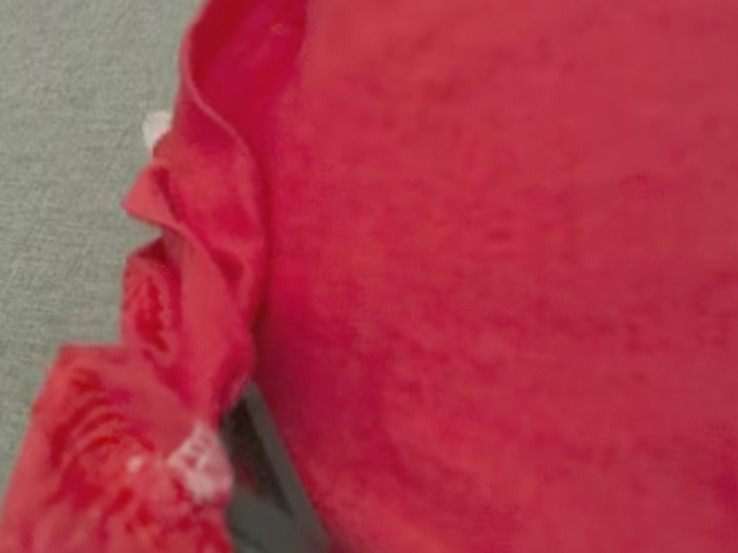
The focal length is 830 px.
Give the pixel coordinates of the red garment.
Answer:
(674,316)

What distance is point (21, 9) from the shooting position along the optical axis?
24.4 cm

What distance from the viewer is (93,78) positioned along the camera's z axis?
21.0 cm

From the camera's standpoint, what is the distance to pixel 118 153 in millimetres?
189

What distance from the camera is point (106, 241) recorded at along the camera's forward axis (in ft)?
0.563

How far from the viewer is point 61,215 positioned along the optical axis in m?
0.180

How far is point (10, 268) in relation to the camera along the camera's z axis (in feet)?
0.574

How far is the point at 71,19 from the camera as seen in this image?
0.231m
